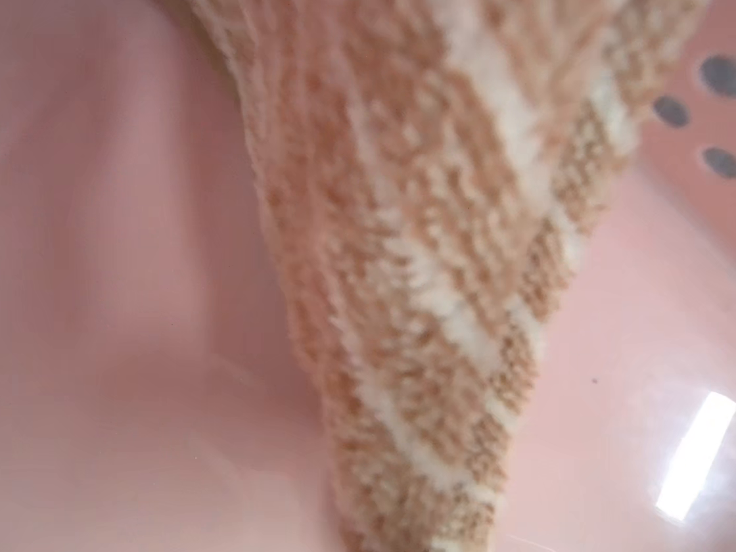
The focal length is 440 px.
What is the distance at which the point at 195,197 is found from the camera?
0.387 ft

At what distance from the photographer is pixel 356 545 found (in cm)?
6.0

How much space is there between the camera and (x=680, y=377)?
11.0 cm

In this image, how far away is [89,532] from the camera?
0.394ft

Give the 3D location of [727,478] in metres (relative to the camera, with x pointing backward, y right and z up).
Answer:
(-0.109, 0.094, -0.049)

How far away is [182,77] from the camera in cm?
11.8

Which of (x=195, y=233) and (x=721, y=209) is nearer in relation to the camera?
(x=721, y=209)

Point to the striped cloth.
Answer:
(429,219)

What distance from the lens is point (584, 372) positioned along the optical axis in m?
0.112

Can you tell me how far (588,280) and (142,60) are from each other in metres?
0.126

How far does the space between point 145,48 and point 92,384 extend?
0.272 feet

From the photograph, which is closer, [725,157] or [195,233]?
[725,157]

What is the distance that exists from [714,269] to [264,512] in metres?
0.131

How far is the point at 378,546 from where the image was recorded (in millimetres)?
59

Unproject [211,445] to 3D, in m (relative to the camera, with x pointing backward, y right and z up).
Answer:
(-0.118, -0.042, -0.043)

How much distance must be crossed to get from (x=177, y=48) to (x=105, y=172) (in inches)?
1.39

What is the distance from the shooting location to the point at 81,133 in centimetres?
12.0
